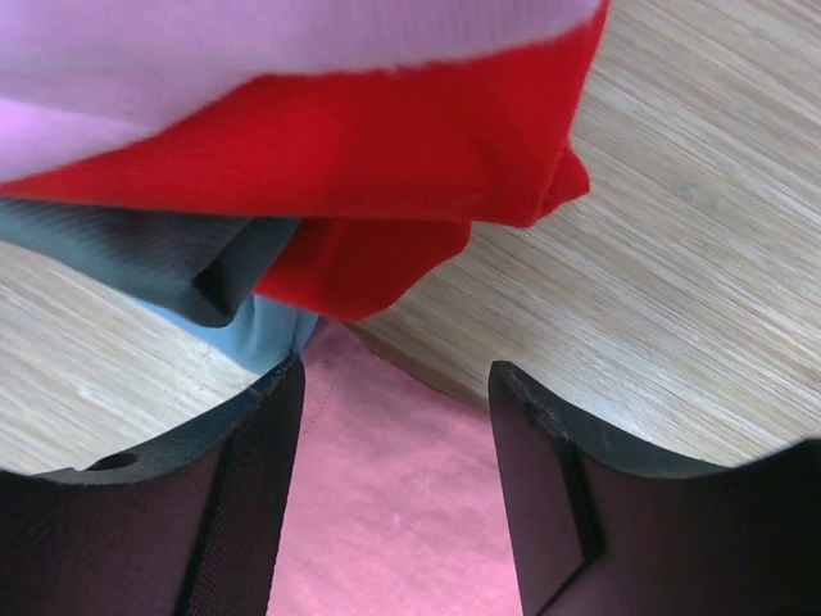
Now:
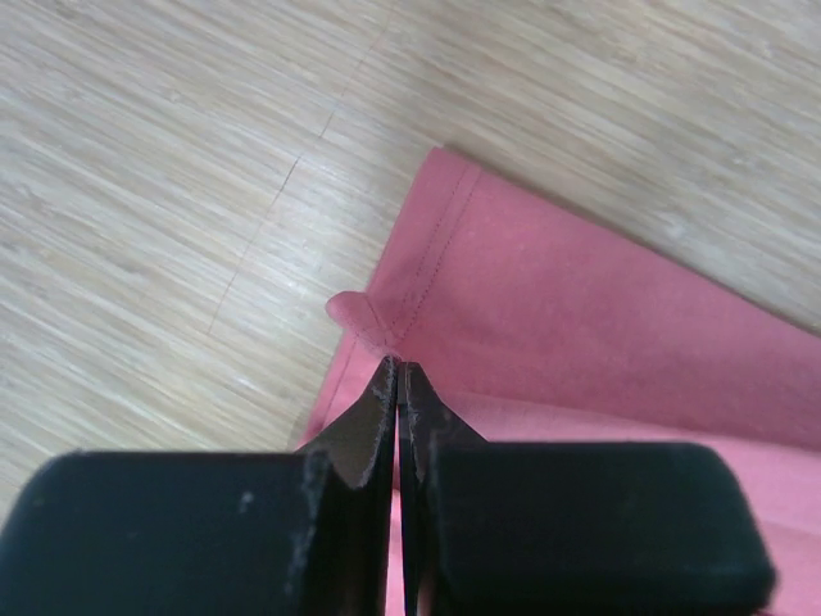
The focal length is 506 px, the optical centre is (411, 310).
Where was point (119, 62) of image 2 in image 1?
out of view
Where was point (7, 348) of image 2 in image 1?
out of view
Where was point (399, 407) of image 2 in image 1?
on the gripper
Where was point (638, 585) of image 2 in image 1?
on the gripper
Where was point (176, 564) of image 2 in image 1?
on the gripper
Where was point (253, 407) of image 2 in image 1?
out of view
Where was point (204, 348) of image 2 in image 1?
out of view
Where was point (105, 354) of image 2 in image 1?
out of view
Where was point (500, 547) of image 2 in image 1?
on the gripper
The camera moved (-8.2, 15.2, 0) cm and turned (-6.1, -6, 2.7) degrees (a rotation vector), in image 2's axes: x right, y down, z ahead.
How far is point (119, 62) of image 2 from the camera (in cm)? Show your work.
Match in image 1: out of view, so can't triangulate
Depth ≈ 22.5 cm
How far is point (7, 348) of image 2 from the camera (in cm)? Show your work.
Match in image 1: out of view, so can't triangulate
Depth ≈ 28.7 cm
